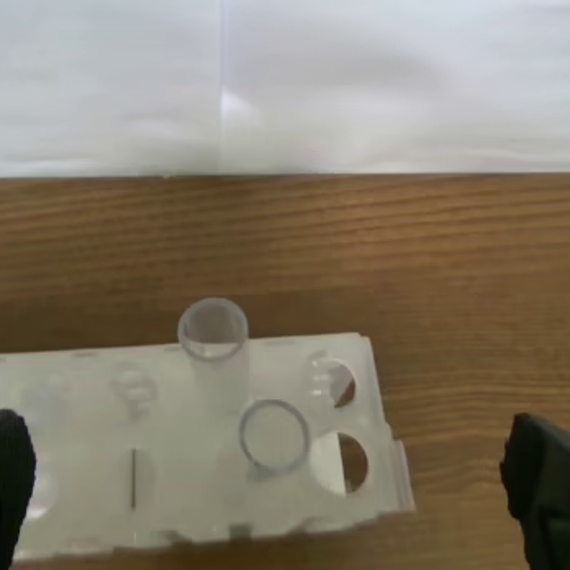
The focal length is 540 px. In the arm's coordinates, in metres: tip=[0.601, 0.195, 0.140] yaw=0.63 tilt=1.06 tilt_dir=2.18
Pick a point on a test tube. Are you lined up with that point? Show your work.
Test tube: at (226, 384)
Where the gripper would land if lowered straight down: (258, 503)
Gap right in the image ≈ -0.010 m
Gap up in the image ≈ 0.035 m
Image right, in the arm's axes = (cos(yaw), sin(yaw)) = (cos(0.63), sin(0.63)) = (0.808, 0.589)
Image up, in the arm's axes = (-sin(yaw), cos(yaw)) = (-0.589, 0.808)
Move = gap right × image right + gap up × image up = -0.010 × (0.808, 0.589) + 0.035 × (-0.589, 0.808) = (-0.029, 0.022) m
Target = tip + move = (0.601, 0.195) + (-0.029, 0.022) = (0.572, 0.217) m
Distance to move = √((-0.029)² + 0.022²) = 0.036 m
Lined up (within 0.02 m)? 0.036 ≥ 0.02, so no
